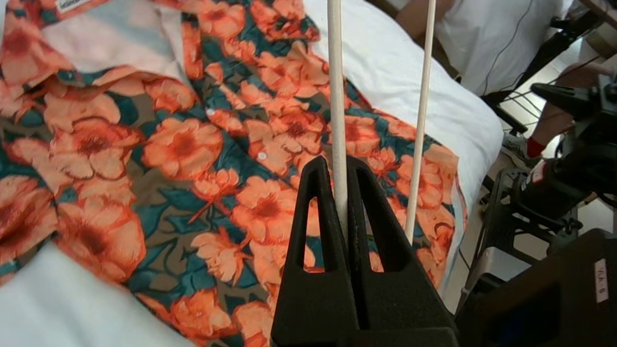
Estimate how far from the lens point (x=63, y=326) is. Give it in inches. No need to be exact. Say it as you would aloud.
Twelve inches.

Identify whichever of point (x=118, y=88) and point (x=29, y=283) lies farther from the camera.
Point (x=118, y=88).

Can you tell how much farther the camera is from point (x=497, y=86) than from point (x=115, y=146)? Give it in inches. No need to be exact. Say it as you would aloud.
Thirty-eight inches.

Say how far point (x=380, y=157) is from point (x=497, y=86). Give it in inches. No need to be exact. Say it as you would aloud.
Forty-two inches.

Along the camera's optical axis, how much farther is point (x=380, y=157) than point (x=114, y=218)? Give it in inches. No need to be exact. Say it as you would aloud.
Eight inches.

